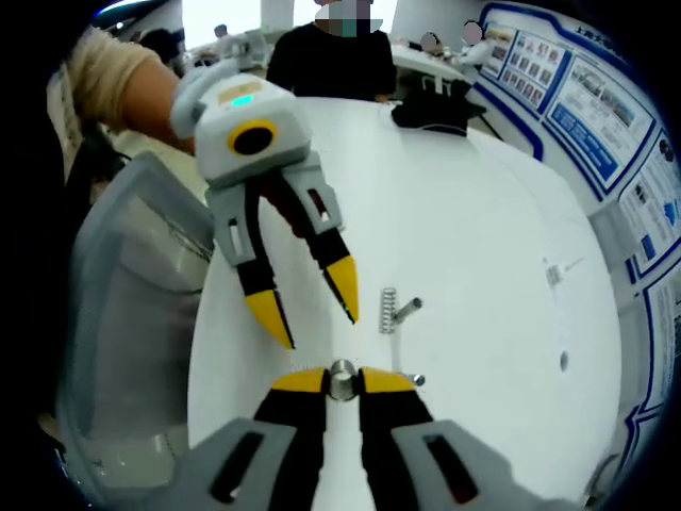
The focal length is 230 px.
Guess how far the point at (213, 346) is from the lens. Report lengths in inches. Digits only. 8.4
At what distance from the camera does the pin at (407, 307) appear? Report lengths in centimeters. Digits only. 21.3
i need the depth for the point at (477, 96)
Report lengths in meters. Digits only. 2.464
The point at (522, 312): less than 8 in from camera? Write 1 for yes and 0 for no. 0
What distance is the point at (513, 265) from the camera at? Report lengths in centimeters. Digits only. 30.7
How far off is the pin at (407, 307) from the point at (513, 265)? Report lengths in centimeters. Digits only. 25.2
